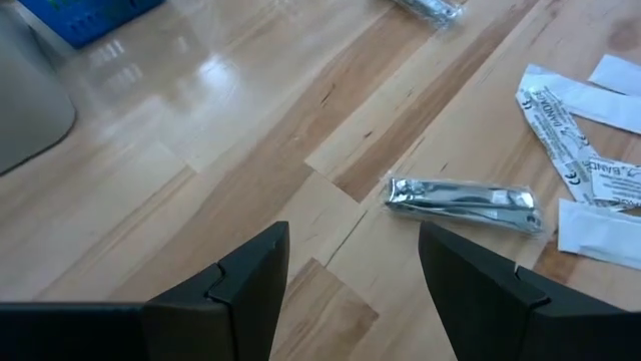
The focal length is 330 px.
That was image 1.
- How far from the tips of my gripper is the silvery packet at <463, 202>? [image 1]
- Approx. 9.2 cm
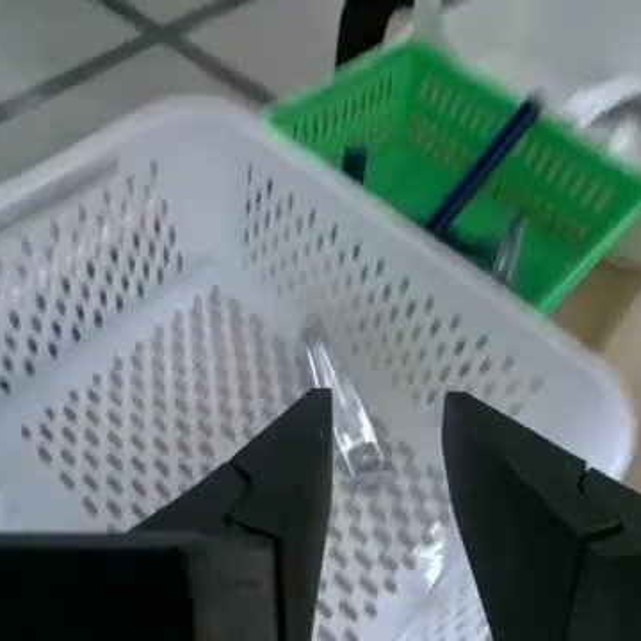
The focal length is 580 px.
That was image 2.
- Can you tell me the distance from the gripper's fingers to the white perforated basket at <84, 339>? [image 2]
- Approx. 17.6 cm
